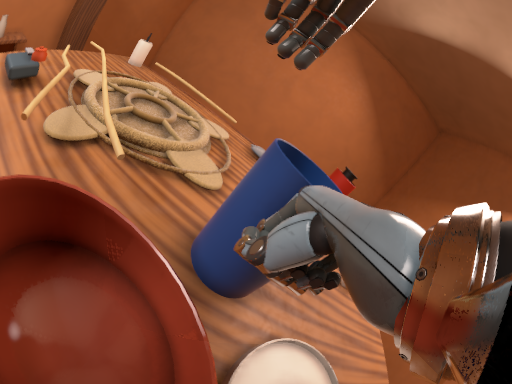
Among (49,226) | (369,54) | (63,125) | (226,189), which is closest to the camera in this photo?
(49,226)

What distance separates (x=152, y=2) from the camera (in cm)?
142.0

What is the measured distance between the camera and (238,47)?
2250 mm

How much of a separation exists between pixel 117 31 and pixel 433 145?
4870 millimetres

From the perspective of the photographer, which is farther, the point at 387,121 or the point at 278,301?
the point at 387,121

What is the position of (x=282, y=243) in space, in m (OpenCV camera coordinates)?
(0.016, 0.030, 0.111)

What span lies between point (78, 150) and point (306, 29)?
0.431 meters

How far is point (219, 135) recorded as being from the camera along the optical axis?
0.749 metres

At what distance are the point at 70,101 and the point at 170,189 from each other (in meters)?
0.380

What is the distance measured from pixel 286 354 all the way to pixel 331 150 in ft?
9.087

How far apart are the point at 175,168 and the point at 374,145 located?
2.924m

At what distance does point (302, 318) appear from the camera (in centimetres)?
34.9

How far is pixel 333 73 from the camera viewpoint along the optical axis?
2.193 m

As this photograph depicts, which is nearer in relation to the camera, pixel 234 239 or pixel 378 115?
pixel 234 239

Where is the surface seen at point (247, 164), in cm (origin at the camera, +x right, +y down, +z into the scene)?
(-3.4, -11.0, 77.1)

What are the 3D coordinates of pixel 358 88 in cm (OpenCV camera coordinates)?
(144.7, -146.1, 220.3)

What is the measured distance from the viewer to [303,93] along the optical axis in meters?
2.398

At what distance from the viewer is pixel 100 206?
13.7 centimetres

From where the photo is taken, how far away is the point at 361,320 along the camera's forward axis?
1.521 feet

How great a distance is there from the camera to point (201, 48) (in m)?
2.313

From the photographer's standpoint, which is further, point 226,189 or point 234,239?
point 226,189

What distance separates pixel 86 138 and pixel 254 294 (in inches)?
18.37

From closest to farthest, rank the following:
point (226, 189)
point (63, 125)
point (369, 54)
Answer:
point (63, 125) → point (226, 189) → point (369, 54)
